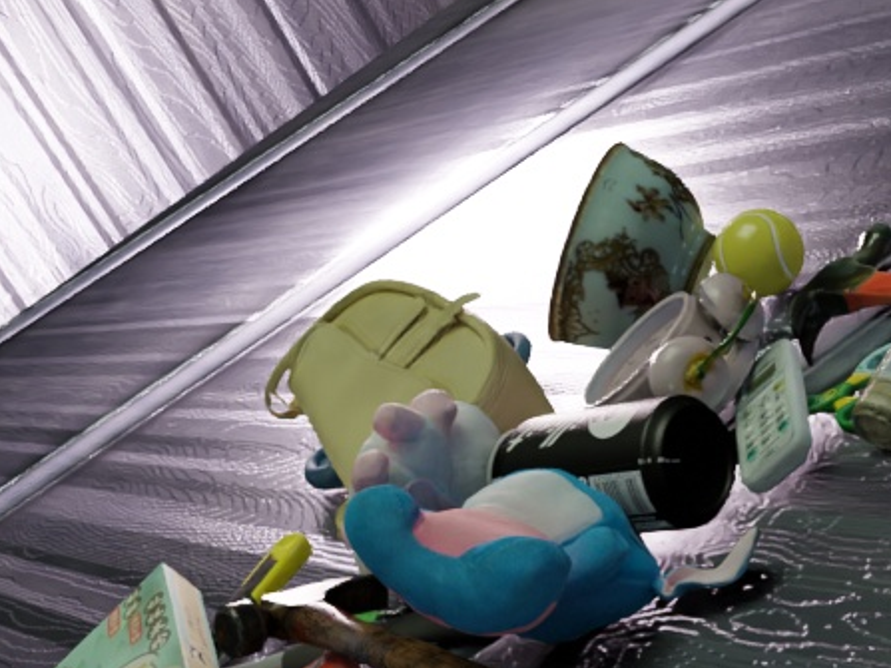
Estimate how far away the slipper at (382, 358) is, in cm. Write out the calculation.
Opposite edges: (289, 408), (533, 350)
Actual size across the view ≈ 20.2 cm
Apparent size = √((533 - 289)² + (408 - 350)²) = 251 px
Focal length ≈ 1830 px
Distance from the camera = focal length × actual size / apparent size = 1830 × 20.2 / 251 = 147.3 cm
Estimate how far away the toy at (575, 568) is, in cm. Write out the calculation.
Opposite edges: (342, 526), (745, 568)
Actual size across the view ≈ 22.3 cm
Apparent size = √((745 - 342)² + (568 - 526)²) = 405 px
Distance from the camera = focal length × actual size / apparent size = 1830 × 22.3 / 405 = 100.8 cm
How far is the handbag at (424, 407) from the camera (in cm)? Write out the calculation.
Opposite edges: (262, 404), (552, 405)
Actual size across the view ≈ 21.4 cm
Apparent size = √((552 - 262)² + (405 - 404)²) = 290 px
Distance from the camera = focal length × actual size / apparent size = 1830 × 21.4 / 290 = 135.0 cm
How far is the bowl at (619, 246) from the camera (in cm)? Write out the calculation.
Opposite edges: (643, 153), (572, 344)
Actual size across the view ≈ 15.3 cm
Apparent size = √((643 - 572)² + (344 - 153)²) = 204 px
Distance from the camera = focal length × actual size / apparent size = 1830 × 15.3 / 204 = 137.2 cm
